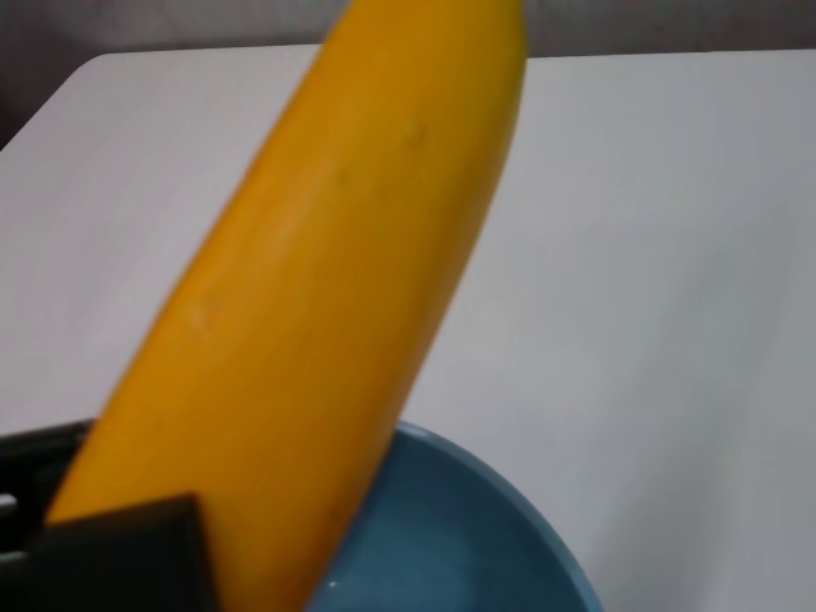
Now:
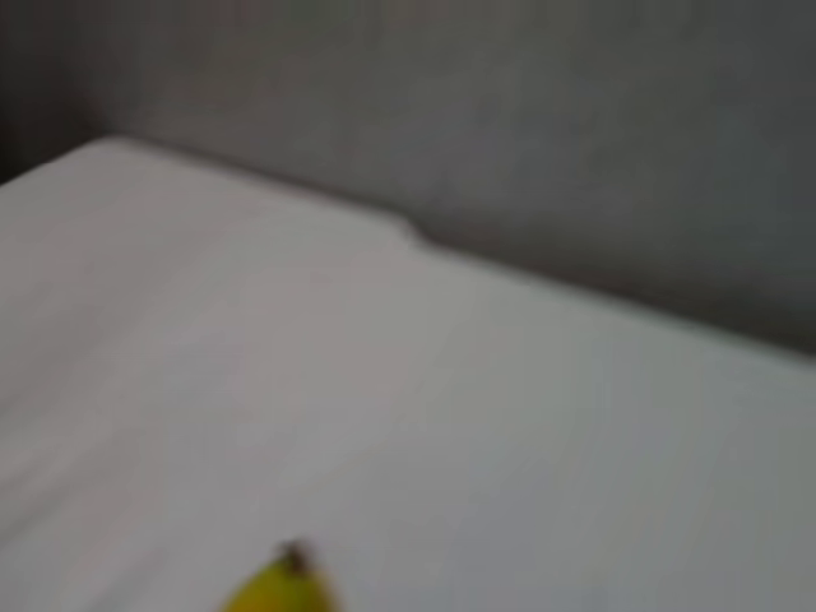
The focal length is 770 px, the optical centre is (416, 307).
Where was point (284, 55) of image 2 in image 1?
out of view
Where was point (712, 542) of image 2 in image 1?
out of view
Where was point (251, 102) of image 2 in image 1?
out of view
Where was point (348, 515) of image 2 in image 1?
[480, 396]
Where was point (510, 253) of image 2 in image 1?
[583, 18]
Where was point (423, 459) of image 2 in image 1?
[548, 307]
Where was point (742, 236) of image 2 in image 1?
out of view
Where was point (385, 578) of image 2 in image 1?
[542, 458]
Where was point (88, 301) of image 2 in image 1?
[141, 231]
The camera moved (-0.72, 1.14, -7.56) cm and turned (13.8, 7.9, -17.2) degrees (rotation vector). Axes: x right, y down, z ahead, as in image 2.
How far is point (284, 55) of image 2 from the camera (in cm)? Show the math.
Same point in image 1: out of view, so can't triangulate
Depth ≈ 61.8 cm
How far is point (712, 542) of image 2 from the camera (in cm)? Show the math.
Same point in image 1: out of view, so can't triangulate
Depth ≈ 37.5 cm
